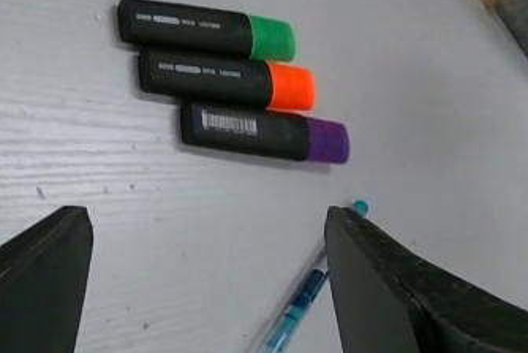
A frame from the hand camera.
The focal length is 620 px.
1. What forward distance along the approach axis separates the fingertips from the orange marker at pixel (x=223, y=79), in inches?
5.8 in.
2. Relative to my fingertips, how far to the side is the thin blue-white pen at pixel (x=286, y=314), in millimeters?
34 mm to the right.
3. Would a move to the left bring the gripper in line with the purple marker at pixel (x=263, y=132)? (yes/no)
No.
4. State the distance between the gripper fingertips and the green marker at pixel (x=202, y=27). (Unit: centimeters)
18.9 cm.
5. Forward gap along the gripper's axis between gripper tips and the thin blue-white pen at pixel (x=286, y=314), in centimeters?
5.1 cm.
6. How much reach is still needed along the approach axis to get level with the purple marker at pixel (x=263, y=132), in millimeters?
130 mm.
